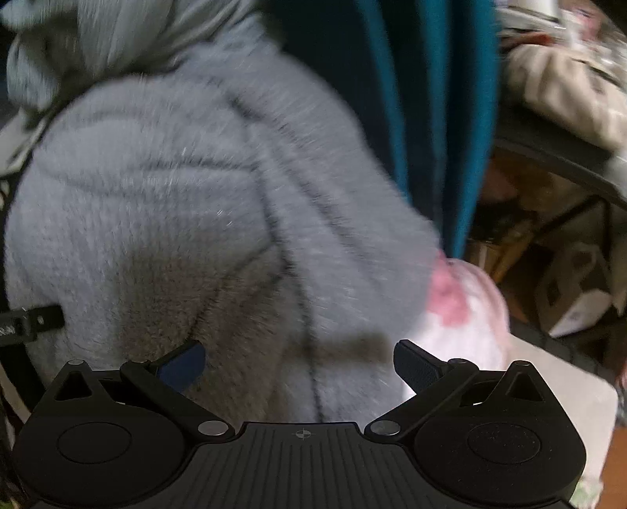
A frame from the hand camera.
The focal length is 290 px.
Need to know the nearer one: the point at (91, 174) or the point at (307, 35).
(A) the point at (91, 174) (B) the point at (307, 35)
A
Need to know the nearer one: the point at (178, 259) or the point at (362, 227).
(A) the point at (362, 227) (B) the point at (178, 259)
B
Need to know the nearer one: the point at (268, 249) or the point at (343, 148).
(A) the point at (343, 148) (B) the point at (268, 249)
B
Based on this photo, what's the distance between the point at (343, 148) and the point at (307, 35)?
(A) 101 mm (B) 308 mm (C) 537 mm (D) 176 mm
A
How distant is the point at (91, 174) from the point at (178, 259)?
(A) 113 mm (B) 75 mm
B
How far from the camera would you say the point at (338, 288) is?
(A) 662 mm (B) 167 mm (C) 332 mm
B
